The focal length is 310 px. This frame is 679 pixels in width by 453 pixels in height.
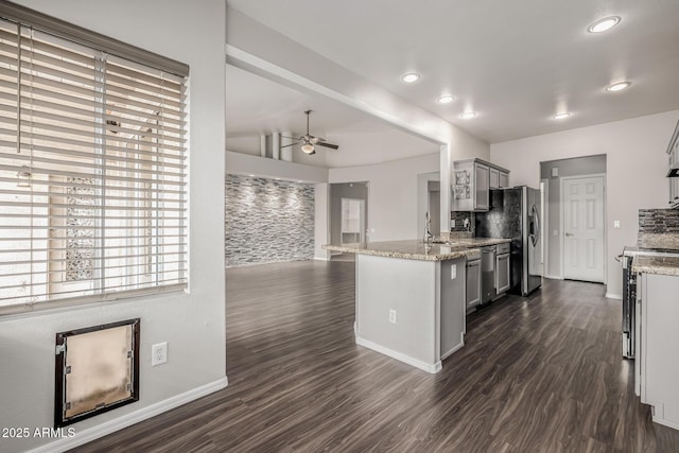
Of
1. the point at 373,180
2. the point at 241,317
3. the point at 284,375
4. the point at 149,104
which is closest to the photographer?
the point at 149,104

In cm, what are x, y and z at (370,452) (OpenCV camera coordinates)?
(16, 117, 161)

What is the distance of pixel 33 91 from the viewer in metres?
1.52

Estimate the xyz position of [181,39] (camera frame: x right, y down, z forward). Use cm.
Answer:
(-100, -118, 197)

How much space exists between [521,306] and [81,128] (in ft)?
16.7

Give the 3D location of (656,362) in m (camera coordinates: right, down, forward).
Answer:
(1.90, 0.81, 1.87)

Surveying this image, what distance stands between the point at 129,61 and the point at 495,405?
3078mm

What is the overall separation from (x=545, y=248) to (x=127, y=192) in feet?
23.7

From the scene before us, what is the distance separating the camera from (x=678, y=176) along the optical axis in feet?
11.3

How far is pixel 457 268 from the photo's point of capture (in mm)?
2871

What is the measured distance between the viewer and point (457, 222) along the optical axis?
5125 millimetres

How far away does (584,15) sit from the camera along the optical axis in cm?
234

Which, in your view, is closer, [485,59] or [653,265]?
[653,265]

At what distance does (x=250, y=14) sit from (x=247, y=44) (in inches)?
8.6

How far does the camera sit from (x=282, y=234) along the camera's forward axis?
9.09m

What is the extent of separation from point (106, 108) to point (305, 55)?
171cm

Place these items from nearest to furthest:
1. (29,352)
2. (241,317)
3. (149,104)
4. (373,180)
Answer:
1. (29,352)
2. (149,104)
3. (241,317)
4. (373,180)

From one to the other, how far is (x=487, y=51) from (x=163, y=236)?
3096 millimetres

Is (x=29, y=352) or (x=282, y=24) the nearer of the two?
(x=29, y=352)

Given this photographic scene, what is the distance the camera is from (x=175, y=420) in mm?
1853

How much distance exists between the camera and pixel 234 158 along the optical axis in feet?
24.6

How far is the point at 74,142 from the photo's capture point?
1.63 meters

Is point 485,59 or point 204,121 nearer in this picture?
point 204,121
